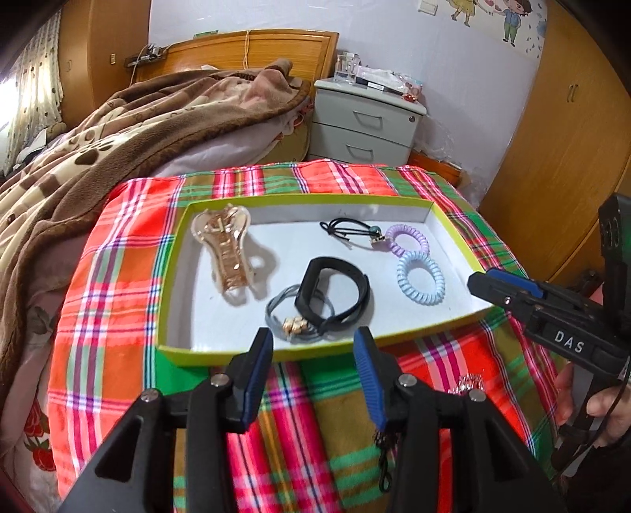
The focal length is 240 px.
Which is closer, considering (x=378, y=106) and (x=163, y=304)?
(x=163, y=304)

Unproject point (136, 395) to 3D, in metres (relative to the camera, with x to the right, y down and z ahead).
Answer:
(-0.125, 0.088, 0.122)

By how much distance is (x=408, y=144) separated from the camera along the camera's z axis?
750 mm

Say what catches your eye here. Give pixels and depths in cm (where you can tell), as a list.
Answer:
- light blue spiral hair tie (420, 278)
- grey nightstand (367, 118): 72.1 cm
- black wristband (335, 294): 19.9 cm
- green-edged tray (174, 253): 17.3 cm
- purple spiral hair tie (408, 239)
- bead (351, 233): 24.4 cm

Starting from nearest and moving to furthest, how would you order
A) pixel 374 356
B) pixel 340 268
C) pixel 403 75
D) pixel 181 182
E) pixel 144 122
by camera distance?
1. pixel 374 356
2. pixel 340 268
3. pixel 181 182
4. pixel 144 122
5. pixel 403 75

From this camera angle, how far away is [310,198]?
23.8 cm

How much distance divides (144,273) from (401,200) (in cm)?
28.1

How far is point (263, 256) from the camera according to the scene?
216 millimetres

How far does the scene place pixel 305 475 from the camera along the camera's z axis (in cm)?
11.2

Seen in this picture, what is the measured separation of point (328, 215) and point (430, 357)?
0.173 m

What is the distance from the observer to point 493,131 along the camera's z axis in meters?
0.876

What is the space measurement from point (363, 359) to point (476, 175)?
149.0cm

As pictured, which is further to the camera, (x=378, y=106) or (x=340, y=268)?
(x=378, y=106)

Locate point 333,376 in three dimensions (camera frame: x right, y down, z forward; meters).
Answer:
(0.015, 0.074, 0.158)

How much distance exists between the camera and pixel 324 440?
0.419 feet

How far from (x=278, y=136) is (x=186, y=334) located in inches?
27.08

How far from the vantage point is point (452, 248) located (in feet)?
0.781

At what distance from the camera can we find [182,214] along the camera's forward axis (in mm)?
242
